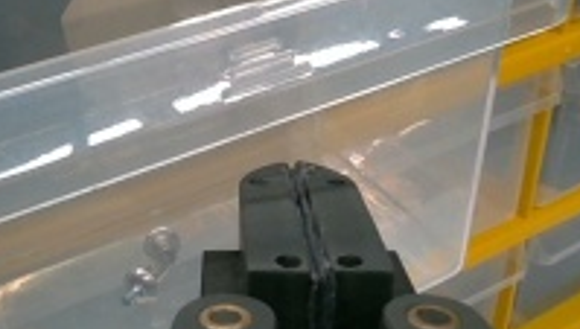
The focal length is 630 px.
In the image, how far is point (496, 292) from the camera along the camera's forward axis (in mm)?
345

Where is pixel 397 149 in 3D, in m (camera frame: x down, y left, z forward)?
(-0.003, -0.023, 0.141)

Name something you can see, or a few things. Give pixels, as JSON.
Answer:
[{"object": "small screw", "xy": [144, 275]}]

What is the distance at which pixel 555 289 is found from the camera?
1.252 ft

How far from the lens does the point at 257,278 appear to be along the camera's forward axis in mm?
83

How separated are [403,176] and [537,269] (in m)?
0.247

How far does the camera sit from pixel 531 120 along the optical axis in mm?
284

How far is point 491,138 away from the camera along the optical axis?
274mm

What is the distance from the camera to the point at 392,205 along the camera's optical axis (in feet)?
0.501

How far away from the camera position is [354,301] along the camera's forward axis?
0.084 m

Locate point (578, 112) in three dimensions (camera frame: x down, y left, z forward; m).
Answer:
(-0.023, -0.128, 0.297)

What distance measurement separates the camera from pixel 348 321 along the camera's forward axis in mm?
85

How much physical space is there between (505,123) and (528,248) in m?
0.090

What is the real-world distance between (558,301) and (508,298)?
6.3 cm
